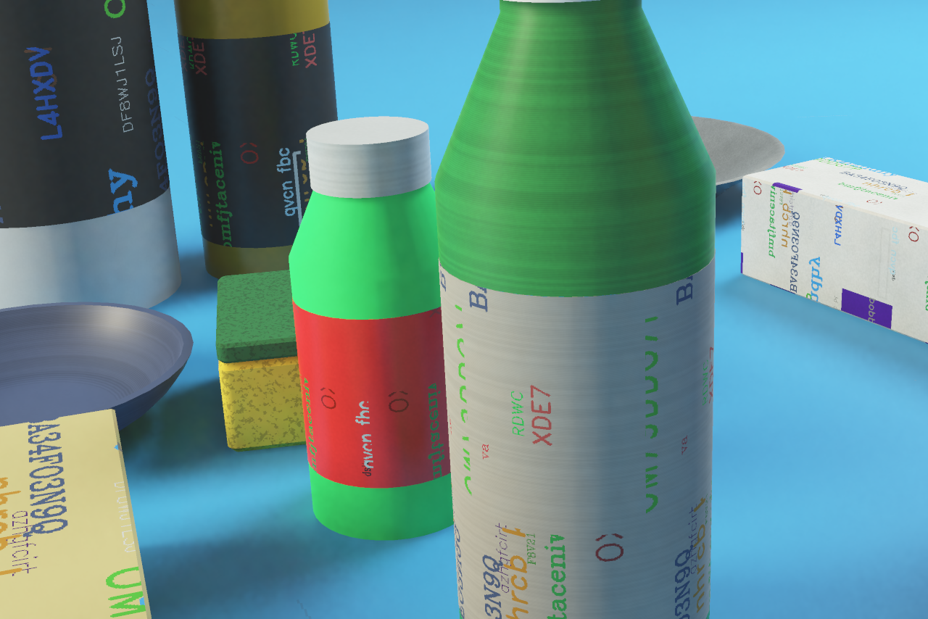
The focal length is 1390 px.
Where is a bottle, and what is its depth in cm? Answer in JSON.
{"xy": [373, 332], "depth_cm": 33.4}
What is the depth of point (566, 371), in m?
0.251
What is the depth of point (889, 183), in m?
0.498
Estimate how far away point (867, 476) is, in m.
0.373
